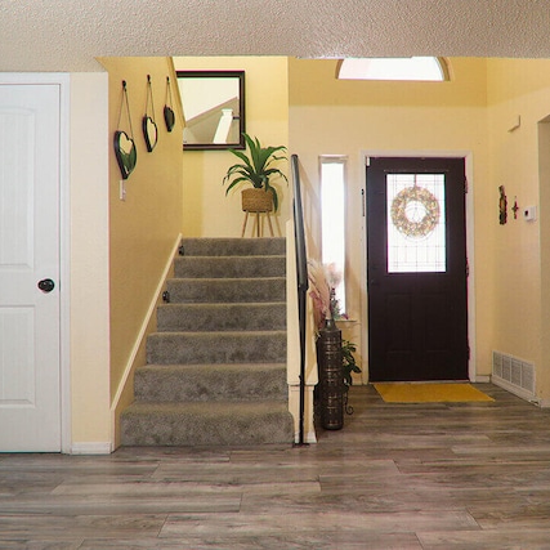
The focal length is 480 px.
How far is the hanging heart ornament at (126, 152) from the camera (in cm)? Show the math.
Edge pixels: (118, 130), (128, 179)
Physical size ≈ 29.5 cm
Size in the image = √((128 - 118)² + (179 - 130)²) = 50 px
Distance = focal length · physical size / size in the image = 480 · 29.5 / 50 = 283.2 cm
